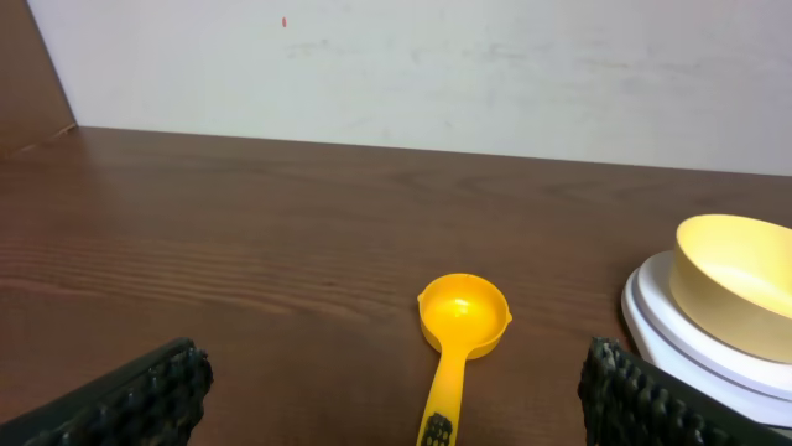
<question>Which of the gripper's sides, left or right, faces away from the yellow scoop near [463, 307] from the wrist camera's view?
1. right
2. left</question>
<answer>2.</answer>
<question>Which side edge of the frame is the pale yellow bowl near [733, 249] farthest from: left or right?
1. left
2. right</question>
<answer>1.</answer>
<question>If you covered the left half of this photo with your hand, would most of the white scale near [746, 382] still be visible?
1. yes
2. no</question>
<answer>1.</answer>
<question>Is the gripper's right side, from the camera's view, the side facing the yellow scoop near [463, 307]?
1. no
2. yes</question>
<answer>2.</answer>
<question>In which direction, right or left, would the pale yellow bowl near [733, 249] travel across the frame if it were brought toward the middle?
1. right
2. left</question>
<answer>2.</answer>
